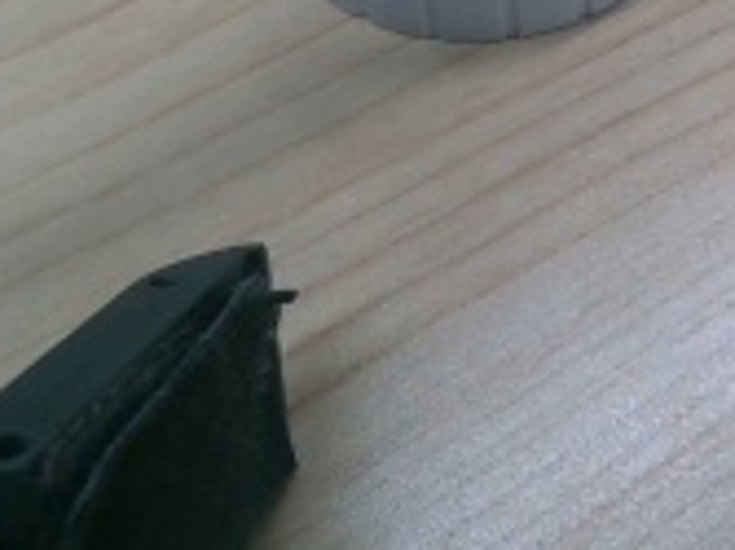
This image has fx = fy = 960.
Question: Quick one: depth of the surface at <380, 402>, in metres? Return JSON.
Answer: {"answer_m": 0.103}

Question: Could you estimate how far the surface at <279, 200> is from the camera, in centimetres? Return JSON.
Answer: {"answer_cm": 11.6}

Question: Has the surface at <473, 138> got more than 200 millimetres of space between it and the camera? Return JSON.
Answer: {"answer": false}

